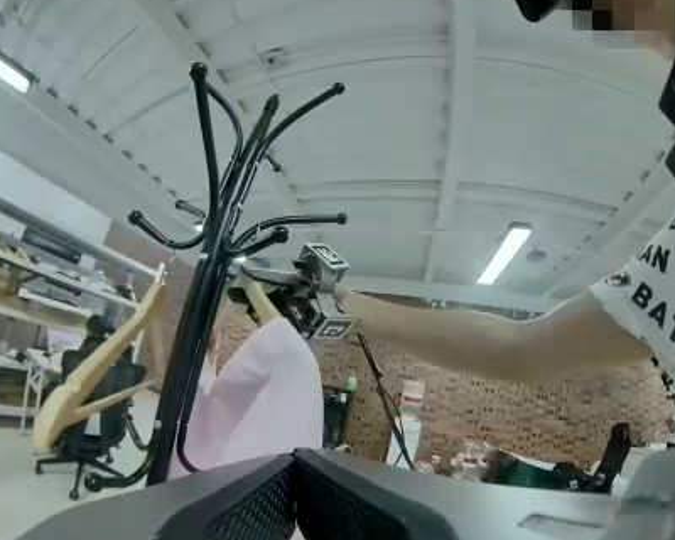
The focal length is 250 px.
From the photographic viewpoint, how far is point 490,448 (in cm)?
224.8

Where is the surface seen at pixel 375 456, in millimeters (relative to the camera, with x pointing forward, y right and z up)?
(2483, 517, -2099)

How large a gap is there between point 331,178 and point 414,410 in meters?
2.641

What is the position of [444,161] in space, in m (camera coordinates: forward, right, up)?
(1.885, 0.812, 0.823)

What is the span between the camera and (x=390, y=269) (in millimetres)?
3566

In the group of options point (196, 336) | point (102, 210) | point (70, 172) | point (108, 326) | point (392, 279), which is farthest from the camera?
point (392, 279)

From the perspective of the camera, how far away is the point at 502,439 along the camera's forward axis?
235.9 centimetres

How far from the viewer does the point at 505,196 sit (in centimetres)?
202.0

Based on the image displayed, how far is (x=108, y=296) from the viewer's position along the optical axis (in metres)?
1.811

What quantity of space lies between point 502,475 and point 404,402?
1.388 metres

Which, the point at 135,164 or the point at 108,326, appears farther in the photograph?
the point at 135,164

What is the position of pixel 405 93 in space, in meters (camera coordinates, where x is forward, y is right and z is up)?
(1.463, 0.443, 1.078)

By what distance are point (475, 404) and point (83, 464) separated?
145.58 inches

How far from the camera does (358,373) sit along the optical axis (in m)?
2.987

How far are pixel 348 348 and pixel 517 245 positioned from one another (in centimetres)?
215.4

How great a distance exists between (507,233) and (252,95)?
2006 millimetres

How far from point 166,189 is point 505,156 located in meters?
3.267

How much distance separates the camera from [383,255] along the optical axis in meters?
3.357

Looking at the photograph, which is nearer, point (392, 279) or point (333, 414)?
point (333, 414)

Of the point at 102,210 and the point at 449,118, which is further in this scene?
the point at 102,210

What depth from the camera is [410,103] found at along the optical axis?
1520mm

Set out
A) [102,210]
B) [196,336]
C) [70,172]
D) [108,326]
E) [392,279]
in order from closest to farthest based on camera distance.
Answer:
[196,336] < [108,326] < [70,172] < [102,210] < [392,279]

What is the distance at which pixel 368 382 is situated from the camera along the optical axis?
2923mm
